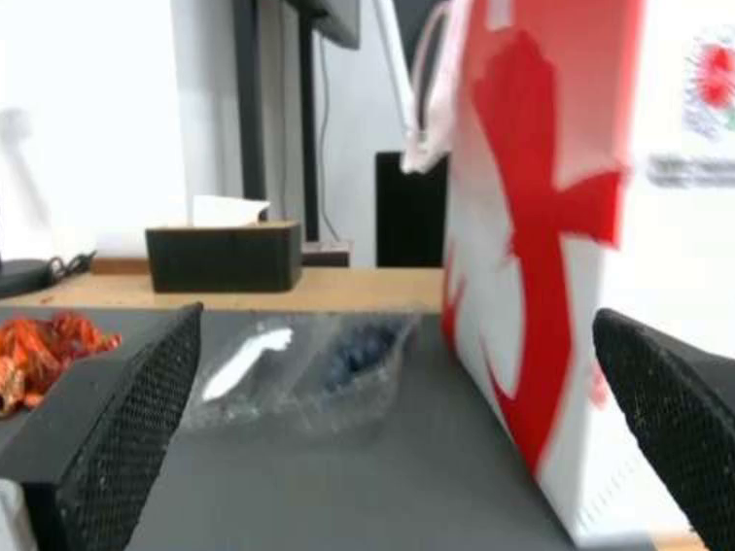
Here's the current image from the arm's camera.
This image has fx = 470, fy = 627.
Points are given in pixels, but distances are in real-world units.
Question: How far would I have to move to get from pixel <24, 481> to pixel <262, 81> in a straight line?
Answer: 1104mm.

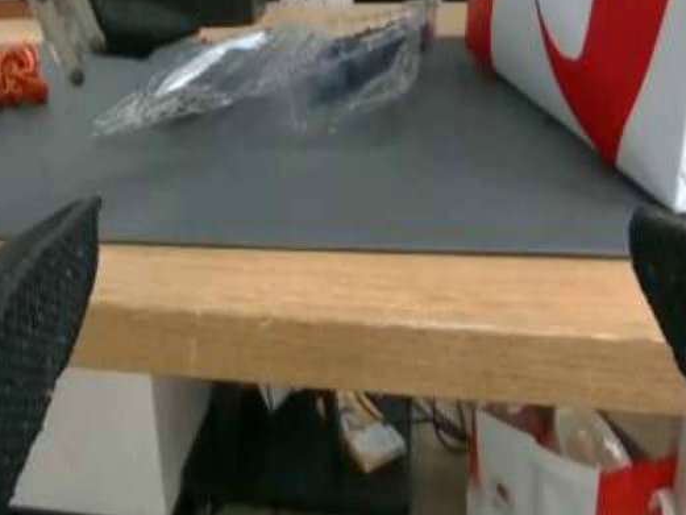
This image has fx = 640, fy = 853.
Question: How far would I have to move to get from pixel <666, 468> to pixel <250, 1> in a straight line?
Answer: 749mm.

